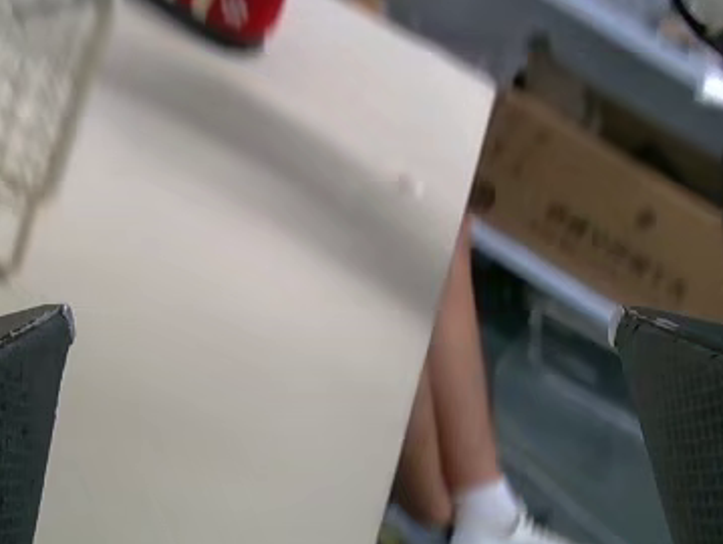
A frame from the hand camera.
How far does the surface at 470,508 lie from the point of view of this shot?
approximately 106.9 cm
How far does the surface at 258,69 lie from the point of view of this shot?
approximately 49.4 cm
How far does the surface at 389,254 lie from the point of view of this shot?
approximately 40.5 cm
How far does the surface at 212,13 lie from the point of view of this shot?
approximately 47.0 cm
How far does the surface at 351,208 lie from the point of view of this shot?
approximately 42.1 cm
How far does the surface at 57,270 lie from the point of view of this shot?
approximately 28.1 cm
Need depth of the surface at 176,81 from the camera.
approximately 43.2 cm
